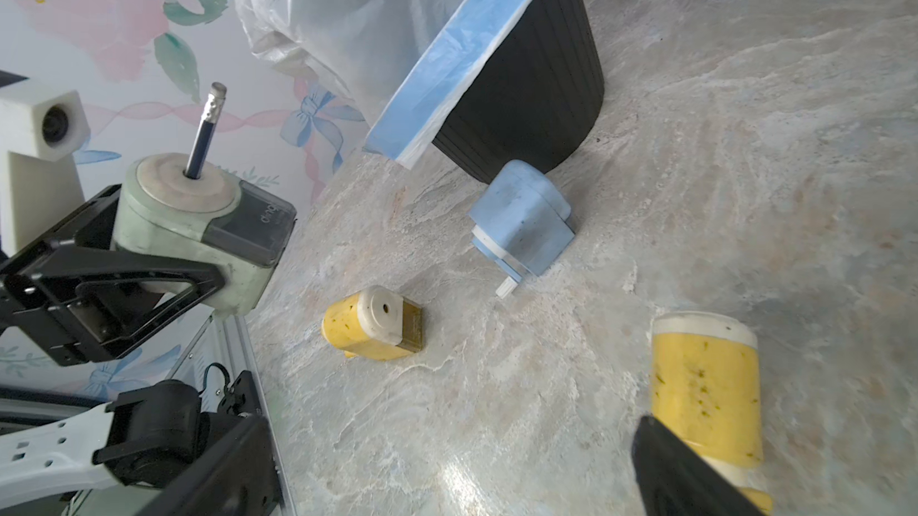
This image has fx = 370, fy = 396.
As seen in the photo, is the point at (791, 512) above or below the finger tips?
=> below
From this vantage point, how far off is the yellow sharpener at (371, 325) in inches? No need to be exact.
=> 13 inches
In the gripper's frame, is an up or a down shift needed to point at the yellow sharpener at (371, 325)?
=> down
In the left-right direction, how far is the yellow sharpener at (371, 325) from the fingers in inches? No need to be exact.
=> 3 inches to the left
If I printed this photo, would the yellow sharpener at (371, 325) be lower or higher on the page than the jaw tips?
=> higher
